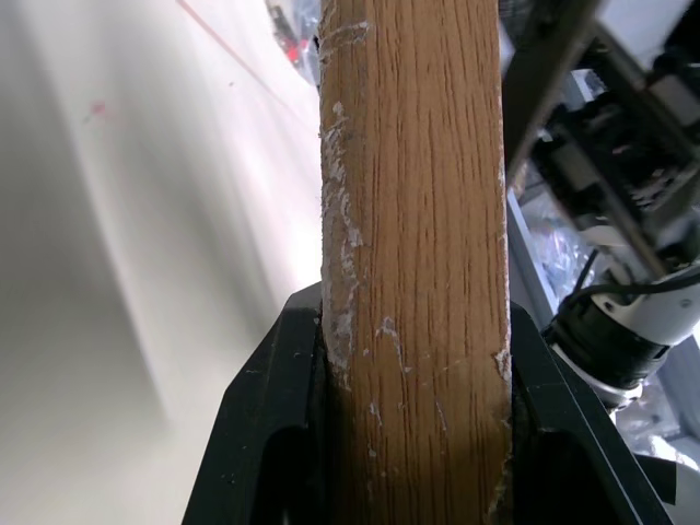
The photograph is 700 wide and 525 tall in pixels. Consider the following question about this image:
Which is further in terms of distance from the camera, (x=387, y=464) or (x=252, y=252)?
(x=252, y=252)

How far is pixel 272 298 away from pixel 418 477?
8.79 inches

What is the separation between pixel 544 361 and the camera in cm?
6.8

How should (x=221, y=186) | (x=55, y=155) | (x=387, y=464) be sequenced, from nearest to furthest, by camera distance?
(x=387, y=464) → (x=55, y=155) → (x=221, y=186)

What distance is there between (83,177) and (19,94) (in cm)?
3.1

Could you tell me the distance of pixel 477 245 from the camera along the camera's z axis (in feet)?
0.218

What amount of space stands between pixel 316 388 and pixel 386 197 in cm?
3.1

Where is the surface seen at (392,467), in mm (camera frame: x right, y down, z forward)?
(6, 30, 62)

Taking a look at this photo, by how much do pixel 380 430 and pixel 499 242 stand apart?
0.034 m

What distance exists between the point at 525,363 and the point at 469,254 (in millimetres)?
20

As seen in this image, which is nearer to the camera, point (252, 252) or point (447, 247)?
point (447, 247)

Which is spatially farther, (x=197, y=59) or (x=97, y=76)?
(x=197, y=59)

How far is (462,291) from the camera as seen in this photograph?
0.065 metres

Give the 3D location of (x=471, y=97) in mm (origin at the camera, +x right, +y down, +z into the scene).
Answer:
(20, -28, 72)

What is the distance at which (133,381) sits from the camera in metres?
0.145

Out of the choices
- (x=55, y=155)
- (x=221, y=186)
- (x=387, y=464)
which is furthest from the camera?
(x=221, y=186)

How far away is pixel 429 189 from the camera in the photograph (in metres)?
0.069

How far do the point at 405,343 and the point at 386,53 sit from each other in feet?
0.158

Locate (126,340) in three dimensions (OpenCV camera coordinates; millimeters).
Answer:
(-78, 27, 149)

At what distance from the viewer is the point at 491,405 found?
0.063 meters

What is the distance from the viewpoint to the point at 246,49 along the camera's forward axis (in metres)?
0.419

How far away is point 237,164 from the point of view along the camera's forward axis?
0.978ft

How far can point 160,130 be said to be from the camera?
0.220 m
